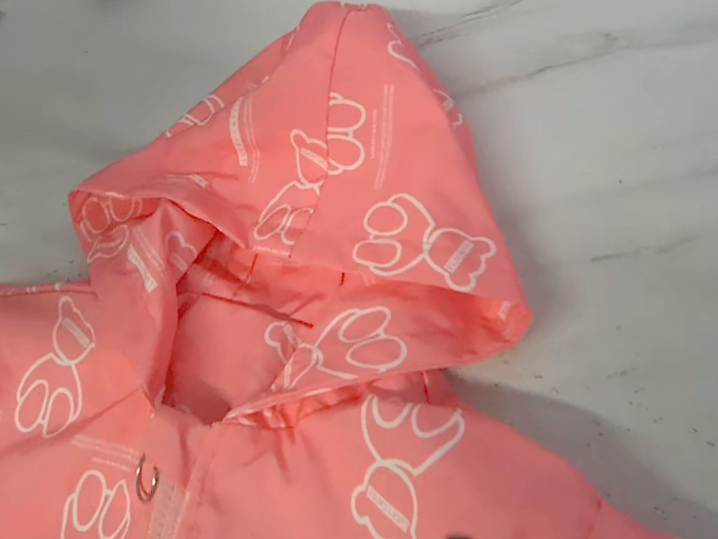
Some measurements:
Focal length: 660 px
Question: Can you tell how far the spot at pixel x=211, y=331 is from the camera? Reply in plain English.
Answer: From the lens, the spot at pixel x=211, y=331 is about 0.343 metres away.

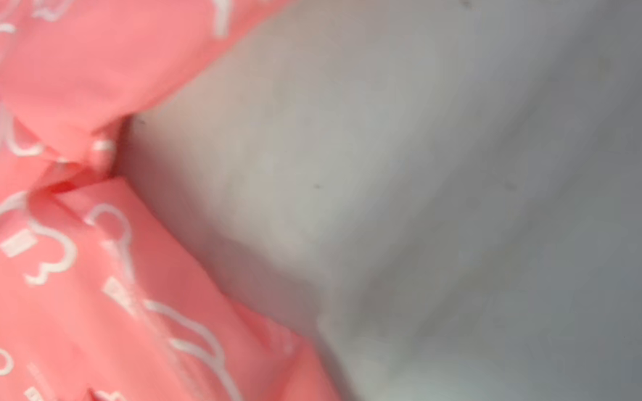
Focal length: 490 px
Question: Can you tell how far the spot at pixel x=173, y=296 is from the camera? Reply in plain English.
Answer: From the lens, the spot at pixel x=173, y=296 is about 0.112 metres away.

